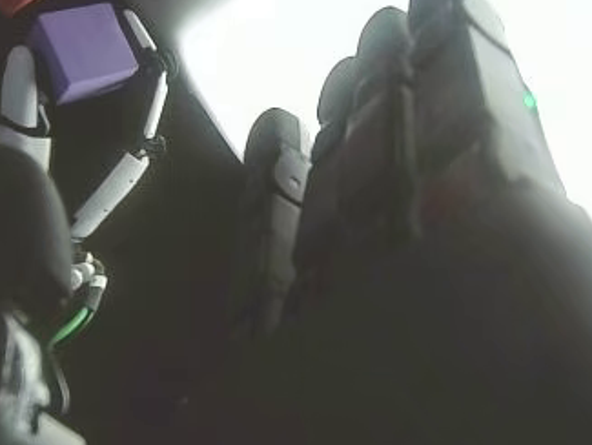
Relative to the camera, the spot at pixel [142, 278] sits at a depth of 872 mm.
Relative to the camera, the spot at pixel [215, 10] sits at a depth of 622 mm.
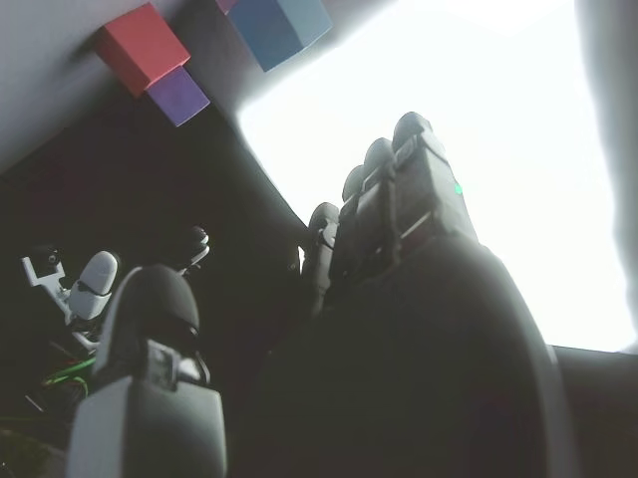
Relative to the camera, the spot at pixel [592, 263] sits at a depth of 523 mm.
Relative to the camera, the spot at pixel [527, 23] sits at a depth of 353 mm.
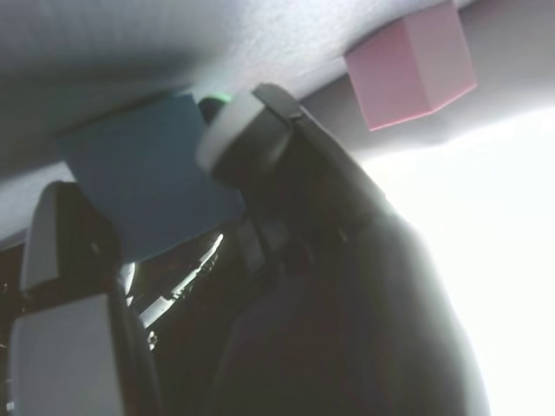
Relative to the camera, the spot at pixel [462, 70] sits at a depth of 175 mm.
Relative to the camera, the spot at pixel [430, 27] sits at a depth of 163 mm.
